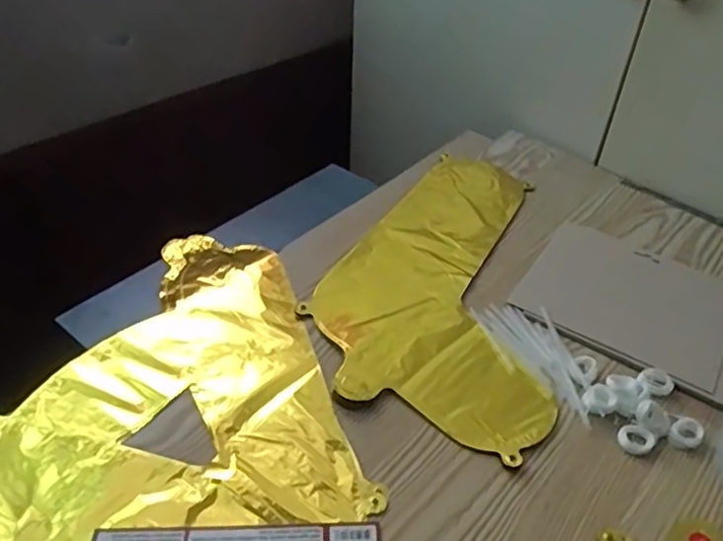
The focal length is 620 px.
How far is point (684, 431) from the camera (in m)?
0.483
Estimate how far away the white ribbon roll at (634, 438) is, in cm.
48.4
